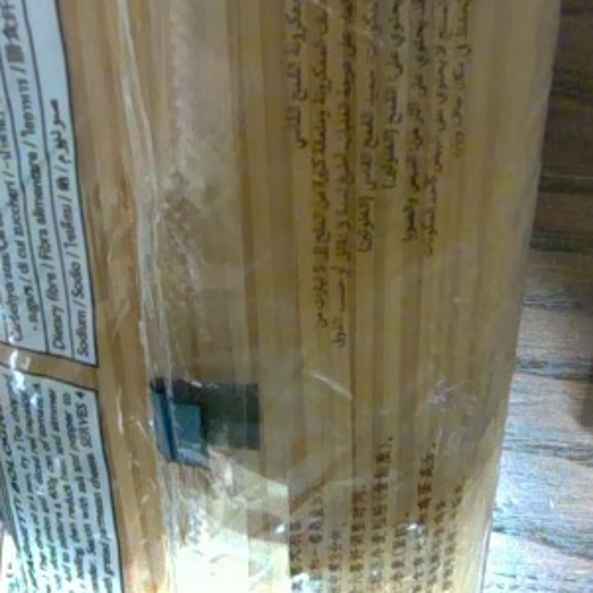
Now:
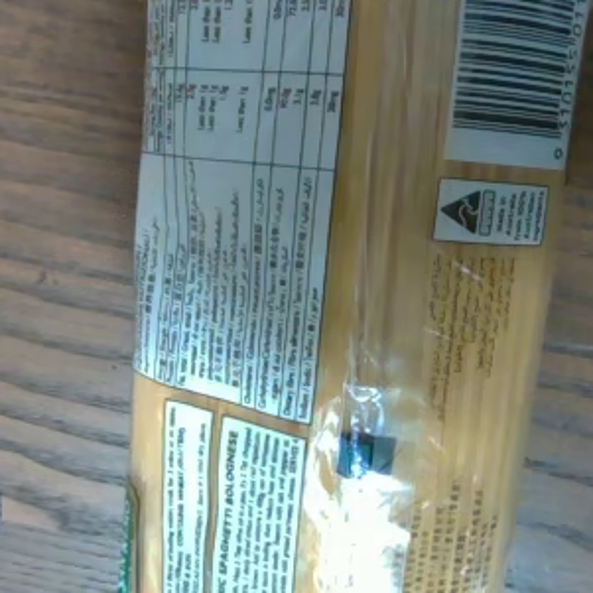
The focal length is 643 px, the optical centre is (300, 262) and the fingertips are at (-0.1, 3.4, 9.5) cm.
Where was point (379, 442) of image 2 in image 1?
[217, 398]
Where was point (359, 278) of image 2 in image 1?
[133, 76]
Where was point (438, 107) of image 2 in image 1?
out of view
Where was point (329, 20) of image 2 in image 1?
out of view
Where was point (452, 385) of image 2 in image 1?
[356, 277]
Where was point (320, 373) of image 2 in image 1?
[97, 270]
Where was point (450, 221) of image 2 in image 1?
out of view
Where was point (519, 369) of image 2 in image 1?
[490, 233]
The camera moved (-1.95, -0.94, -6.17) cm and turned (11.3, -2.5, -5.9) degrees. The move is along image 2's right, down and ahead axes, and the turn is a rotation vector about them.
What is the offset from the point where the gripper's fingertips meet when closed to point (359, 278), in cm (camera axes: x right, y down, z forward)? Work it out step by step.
Same point in image 1: (133, 76)
Lens distortion: small
With the camera's turn undone = (133, 76) rotated by (-11.3, 2.5, 5.9) degrees = (181, 195)
Shift in x = 181 − 359 = -178 px
Pixels from centre = 181 − 300 = -119 px
Depth = (focal length × move right − pixels from centre × move ahead) ÷ shift = (643 × (-1.95) − (-119) × (-6.17)) ÷ (-178) = (-1253.85 − 734.23) ÷ (-178) = -1988.08 ÷ (-178) = 11.2 cm
Right of the camera = (x − centre x) × depth ÷ focal length = (359 − 300) × 11.2 ÷ 643 = 1.0 cm
Down from the camera = (y − centre y) × depth ÷ focal length = (278 − 262) × 11.2 ÷ 643 = 0.3 cm
From the fingertips = (right, down, depth) − fingertips = (1.0, 0.3, 11.2) − (-0.1, 3.4, 9.5) = (1.1, -3.1, 1.7) cm
If I closed now, would that point be between the fingertips? no
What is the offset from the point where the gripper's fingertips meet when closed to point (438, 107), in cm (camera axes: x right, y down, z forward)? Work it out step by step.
Same point in image 1: out of view, so can't triangulate
Depth by eye ≈ 11.3 cm
Right of the camera = (x − centre x) × depth ÷ focal length = (438 − 300) × 11.3 ÷ 643 = 2.4 cm
Down from the camera = (y − centre y) × depth ÷ focal length = (107 − 262) × 11.3 ÷ 643 = -2.7 cm
From the fingertips = (right, down, depth) − fingertips = (2.4, -2.7, 11.3) − (-0.1, 3.4, 9.5) = (2.5, -6.1, 1.8) cm
If I closed now, would that point be between the fingertips? no
